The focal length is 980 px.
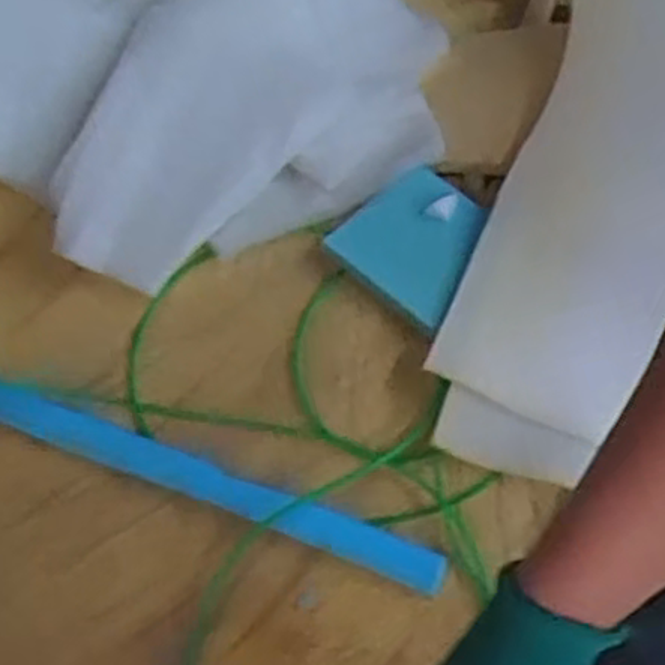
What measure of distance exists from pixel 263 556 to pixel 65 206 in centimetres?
70.9

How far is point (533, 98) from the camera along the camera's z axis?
1548 mm

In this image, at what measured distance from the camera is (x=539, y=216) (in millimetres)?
1337

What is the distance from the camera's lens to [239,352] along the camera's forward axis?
1.482 meters

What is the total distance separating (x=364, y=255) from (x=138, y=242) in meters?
0.450

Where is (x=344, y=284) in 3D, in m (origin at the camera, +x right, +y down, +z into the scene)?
(0.017, -0.070, 1.425)

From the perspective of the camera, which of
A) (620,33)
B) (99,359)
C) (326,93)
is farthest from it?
(326,93)

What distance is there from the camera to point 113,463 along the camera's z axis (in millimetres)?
1351

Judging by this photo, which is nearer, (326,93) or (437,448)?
(437,448)

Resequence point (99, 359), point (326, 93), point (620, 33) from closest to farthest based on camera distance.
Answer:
point (620, 33), point (99, 359), point (326, 93)

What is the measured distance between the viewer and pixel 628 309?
4.489ft

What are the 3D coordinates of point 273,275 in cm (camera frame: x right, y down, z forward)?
(-8.9, -8.7, 148.6)

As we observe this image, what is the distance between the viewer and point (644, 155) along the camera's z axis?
1.300 metres

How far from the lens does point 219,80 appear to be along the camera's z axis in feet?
5.064

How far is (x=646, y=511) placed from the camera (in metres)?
0.413

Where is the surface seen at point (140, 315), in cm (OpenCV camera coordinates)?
(-28.3, -2.4, 142.9)

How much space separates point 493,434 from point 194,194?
680 millimetres

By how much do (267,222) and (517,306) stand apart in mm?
401

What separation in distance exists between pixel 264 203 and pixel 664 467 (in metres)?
1.136

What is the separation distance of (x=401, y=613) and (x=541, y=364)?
1.270 feet

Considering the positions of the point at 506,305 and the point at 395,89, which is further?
the point at 395,89

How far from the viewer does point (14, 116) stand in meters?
1.627

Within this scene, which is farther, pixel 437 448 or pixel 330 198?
pixel 330 198
